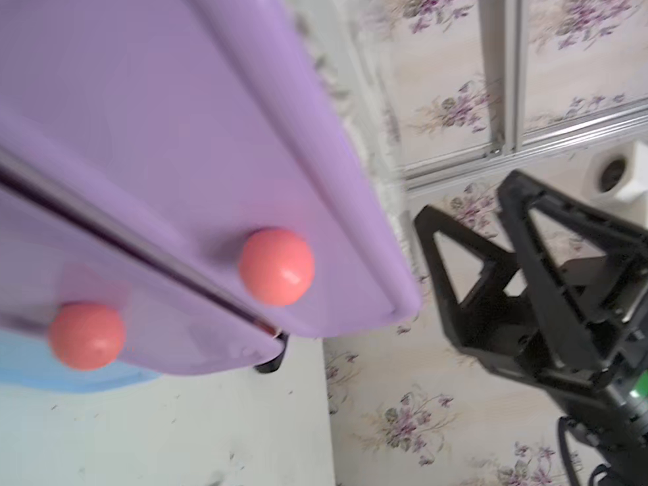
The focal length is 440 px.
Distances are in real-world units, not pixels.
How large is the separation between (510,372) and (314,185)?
0.605 ft

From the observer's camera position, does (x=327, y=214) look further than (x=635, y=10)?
No

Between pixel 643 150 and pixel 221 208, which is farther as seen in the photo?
pixel 643 150

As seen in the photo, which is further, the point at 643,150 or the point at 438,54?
the point at 438,54

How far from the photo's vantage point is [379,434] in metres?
0.72

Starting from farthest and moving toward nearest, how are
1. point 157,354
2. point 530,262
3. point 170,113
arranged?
point 157,354 > point 530,262 > point 170,113

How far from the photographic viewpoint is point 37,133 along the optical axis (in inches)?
3.80

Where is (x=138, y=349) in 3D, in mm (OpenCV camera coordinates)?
(-83, 47, 209)

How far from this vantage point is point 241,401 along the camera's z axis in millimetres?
462

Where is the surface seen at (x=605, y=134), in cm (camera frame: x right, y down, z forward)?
(50.6, -18.0, 76.5)

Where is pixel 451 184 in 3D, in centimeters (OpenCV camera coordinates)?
(24.9, -10.2, 84.7)

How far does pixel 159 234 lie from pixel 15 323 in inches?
3.35

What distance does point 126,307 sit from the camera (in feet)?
0.56

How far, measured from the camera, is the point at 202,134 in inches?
3.96

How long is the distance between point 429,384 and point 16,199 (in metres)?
0.70

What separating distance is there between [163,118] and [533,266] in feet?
0.48

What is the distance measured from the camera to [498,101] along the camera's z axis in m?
0.73

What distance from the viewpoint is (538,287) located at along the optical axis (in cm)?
17.7

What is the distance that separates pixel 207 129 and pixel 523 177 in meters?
0.14

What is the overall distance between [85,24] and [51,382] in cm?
24.3

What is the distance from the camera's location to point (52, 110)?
0.303 feet

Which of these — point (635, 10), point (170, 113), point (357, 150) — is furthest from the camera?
point (635, 10)

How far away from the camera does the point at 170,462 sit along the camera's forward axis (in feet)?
1.14
